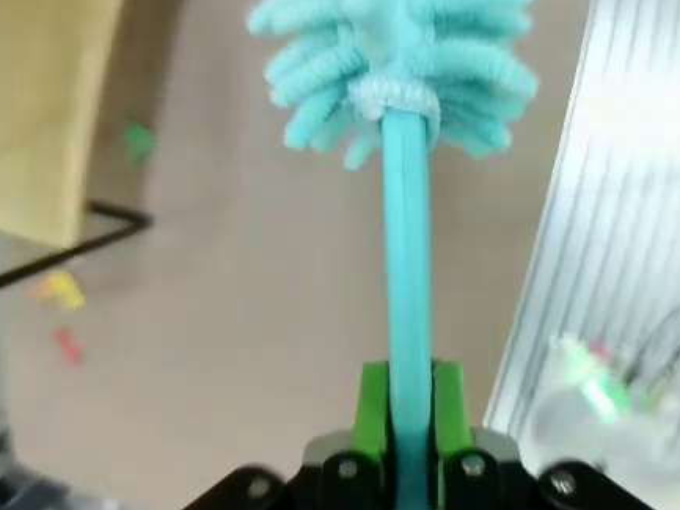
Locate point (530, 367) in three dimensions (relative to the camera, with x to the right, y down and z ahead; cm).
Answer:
(25.4, 15.5, 73.2)

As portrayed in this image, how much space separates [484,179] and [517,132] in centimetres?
5.8

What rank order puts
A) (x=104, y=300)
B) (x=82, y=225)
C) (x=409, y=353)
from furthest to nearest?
(x=104, y=300) > (x=82, y=225) > (x=409, y=353)

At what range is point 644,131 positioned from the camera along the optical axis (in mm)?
657

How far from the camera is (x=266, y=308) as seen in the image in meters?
0.601

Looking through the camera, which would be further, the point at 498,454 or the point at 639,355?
the point at 639,355

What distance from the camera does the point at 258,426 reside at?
634 mm

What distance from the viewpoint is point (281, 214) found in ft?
1.898

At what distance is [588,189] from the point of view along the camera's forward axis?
68.1 cm

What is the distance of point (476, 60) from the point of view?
0.396 feet

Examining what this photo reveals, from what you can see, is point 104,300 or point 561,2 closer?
point 561,2

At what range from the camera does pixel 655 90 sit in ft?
2.115

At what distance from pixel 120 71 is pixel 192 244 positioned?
205 mm

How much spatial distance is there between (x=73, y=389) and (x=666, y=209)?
31.73 inches

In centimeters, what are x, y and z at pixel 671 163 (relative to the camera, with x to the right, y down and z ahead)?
(43.7, -11.9, 66.0)

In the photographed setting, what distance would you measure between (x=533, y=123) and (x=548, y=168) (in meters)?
0.049

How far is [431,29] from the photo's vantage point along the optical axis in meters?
0.120

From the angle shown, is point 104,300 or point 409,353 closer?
point 409,353

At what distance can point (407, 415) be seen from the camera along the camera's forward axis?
125 mm

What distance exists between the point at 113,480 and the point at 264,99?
52.2 centimetres

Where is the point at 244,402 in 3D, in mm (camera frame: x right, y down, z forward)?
(-110, 167, 629)

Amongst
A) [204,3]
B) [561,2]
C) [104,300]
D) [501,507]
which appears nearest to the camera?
[501,507]

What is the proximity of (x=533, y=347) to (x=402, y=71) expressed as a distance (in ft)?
2.209
